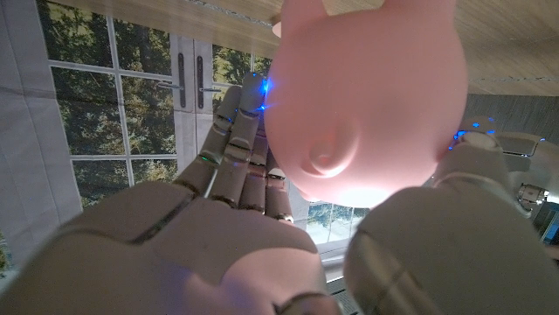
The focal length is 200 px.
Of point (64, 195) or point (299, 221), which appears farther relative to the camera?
point (299, 221)

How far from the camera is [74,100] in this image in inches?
17.38

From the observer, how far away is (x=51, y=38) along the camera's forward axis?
400 millimetres

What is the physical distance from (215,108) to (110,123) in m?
0.251

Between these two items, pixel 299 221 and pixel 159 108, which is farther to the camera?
pixel 299 221

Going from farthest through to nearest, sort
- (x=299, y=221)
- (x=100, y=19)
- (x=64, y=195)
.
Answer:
(x=299, y=221) > (x=64, y=195) > (x=100, y=19)

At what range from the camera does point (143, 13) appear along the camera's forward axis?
35.9cm

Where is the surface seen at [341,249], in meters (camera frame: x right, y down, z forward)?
(0.296, 0.395, 0.979)

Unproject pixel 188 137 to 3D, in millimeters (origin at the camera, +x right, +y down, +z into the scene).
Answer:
(-275, -71, 568)

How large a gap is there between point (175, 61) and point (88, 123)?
24.5 cm

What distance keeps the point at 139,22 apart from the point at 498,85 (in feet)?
2.757

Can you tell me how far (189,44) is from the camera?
0.498 metres

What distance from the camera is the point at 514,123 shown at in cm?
160.6

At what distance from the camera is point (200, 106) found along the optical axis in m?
0.554

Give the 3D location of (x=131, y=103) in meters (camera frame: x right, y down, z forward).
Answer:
(-0.377, -0.139, 0.487)

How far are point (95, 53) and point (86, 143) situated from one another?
0.633ft

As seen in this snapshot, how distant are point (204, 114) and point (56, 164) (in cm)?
35.3

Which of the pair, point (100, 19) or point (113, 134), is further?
point (113, 134)

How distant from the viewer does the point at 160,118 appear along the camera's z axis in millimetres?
525

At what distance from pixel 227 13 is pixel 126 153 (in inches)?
17.17

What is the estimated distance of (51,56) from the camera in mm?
407

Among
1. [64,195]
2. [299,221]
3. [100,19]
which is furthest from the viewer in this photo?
[299,221]

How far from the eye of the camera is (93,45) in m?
0.427
